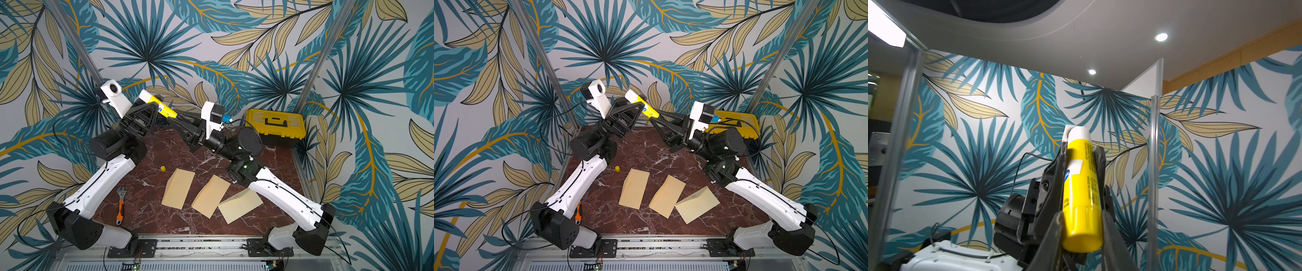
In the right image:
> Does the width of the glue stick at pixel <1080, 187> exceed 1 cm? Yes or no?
yes
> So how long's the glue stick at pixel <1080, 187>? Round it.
9 cm
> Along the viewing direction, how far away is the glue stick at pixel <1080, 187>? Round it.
10 cm
